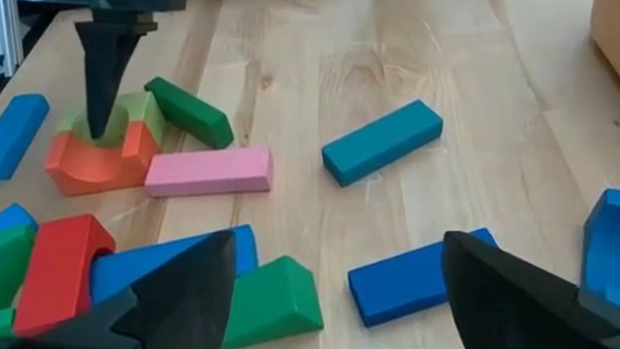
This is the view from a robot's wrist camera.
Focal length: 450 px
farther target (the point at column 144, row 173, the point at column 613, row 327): The point at column 144, row 173
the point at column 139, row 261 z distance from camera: 229 millimeters
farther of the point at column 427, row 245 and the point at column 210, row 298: The point at column 427, row 245
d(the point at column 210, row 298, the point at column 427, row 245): 151 millimeters
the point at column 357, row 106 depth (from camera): 305 millimeters
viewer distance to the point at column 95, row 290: 221 millimeters
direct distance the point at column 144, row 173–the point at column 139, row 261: 67 millimeters
